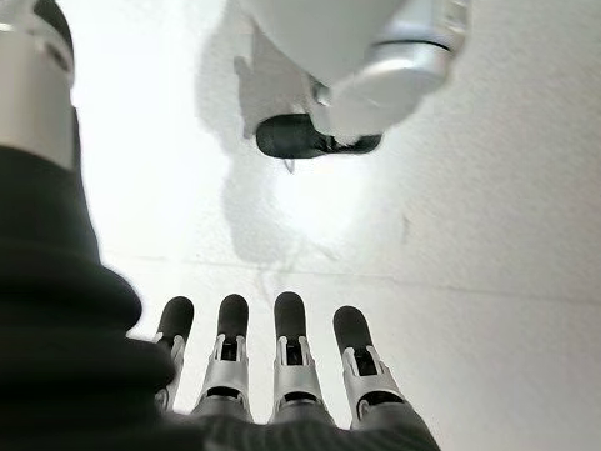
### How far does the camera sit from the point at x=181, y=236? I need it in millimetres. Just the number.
536

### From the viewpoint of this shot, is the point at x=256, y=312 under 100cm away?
Yes

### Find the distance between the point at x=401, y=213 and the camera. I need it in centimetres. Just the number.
51.2

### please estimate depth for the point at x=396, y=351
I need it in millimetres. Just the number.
550

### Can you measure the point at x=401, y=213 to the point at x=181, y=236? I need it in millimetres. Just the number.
294

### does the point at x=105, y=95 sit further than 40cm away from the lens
Yes

